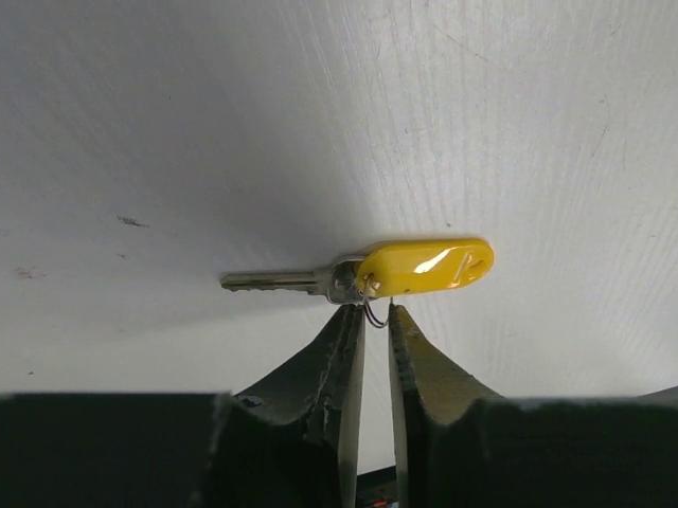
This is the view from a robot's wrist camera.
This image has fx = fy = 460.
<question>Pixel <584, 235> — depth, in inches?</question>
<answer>6.3 inches.</answer>
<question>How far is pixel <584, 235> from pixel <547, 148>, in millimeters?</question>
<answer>50 millimeters.</answer>
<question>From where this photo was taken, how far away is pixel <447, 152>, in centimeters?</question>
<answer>12.4 centimeters.</answer>
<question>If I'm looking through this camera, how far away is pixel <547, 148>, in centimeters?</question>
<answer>12.8 centimeters.</answer>
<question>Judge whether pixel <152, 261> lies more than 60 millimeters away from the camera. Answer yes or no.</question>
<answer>Yes.</answer>
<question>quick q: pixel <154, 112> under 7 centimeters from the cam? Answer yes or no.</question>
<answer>No.</answer>
